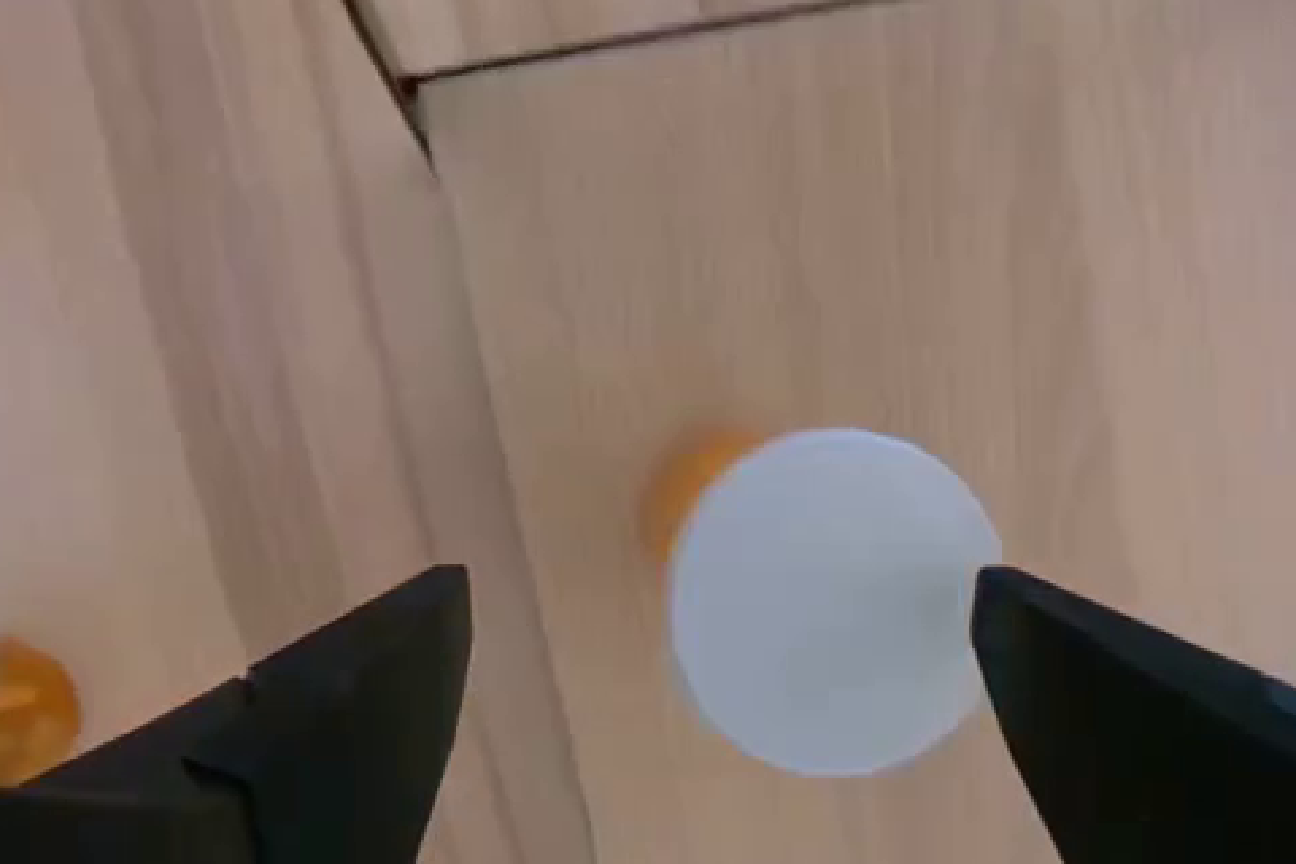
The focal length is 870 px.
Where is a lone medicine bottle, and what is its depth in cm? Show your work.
Position in the image: (824, 600)
Edge pixels: (821, 430), (828, 776)
Apparent size = sqrt((828 - 821)**2 + (776 - 430)**2) = 346 px
Physical size ~ 4.6 cm
Depth = focal length * physical size / apparent size = 870 * 4.6 / 346 = 11.6 cm
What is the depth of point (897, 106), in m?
0.176
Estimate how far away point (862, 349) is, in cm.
17.9
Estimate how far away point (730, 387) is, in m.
0.177
